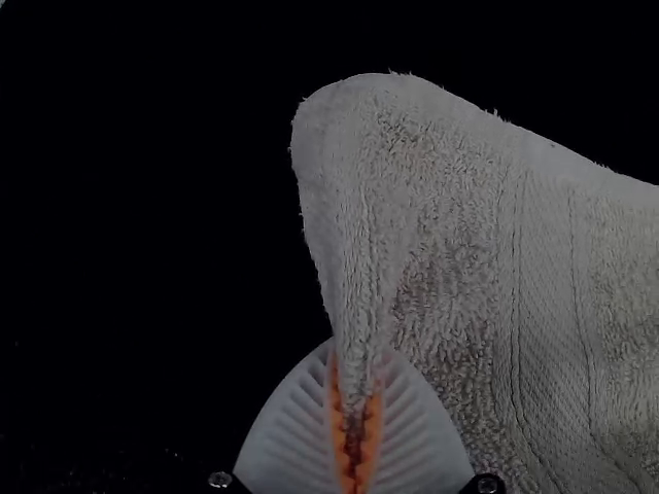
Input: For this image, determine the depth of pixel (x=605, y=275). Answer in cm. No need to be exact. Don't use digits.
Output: Sixteen centimetres.
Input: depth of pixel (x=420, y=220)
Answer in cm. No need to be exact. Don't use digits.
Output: Fifteen centimetres.
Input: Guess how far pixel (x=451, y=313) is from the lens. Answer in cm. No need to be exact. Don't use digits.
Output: Fifteen centimetres.
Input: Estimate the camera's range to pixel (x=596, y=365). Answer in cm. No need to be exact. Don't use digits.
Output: Fifteen centimetres.
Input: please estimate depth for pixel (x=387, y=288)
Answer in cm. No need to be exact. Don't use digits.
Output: Fourteen centimetres.
